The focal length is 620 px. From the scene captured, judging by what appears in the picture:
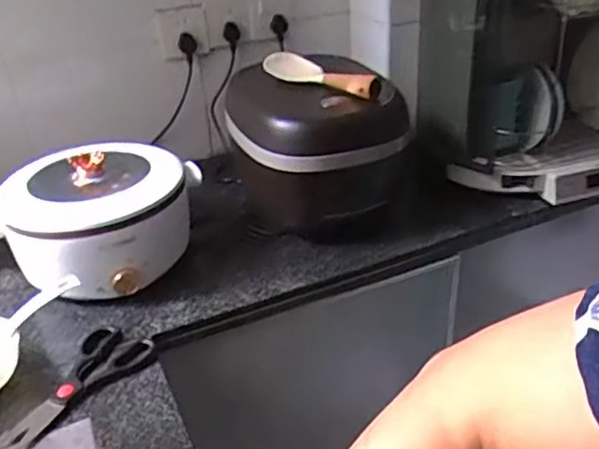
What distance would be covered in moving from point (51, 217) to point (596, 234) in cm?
92.0

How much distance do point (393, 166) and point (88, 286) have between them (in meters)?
0.48

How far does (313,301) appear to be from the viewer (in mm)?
914

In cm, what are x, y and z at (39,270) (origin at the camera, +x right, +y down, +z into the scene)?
(-37.0, 6.6, 88.9)

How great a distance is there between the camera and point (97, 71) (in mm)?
1416

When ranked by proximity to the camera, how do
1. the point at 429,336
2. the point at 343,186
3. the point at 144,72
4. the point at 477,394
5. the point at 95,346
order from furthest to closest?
1. the point at 144,72
2. the point at 429,336
3. the point at 343,186
4. the point at 95,346
5. the point at 477,394

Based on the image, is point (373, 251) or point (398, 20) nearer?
point (373, 251)

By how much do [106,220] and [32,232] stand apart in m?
0.10

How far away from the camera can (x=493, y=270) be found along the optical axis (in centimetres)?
105.2

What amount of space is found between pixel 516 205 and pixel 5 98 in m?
1.26

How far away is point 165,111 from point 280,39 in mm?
367

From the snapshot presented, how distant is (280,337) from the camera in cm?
92.3

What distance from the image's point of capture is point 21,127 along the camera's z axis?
1.63 metres

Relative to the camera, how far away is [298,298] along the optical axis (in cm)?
90.0

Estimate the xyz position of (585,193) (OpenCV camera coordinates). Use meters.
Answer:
(0.503, -0.054, 1.070)

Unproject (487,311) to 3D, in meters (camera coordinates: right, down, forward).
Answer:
(0.327, 0.151, 1.067)

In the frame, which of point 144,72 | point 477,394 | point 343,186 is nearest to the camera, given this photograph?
point 477,394

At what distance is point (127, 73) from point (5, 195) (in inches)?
21.99

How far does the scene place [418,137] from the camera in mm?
1144

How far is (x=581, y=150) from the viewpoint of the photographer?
1059mm

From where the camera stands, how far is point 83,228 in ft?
2.75

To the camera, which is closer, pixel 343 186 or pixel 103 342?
pixel 103 342
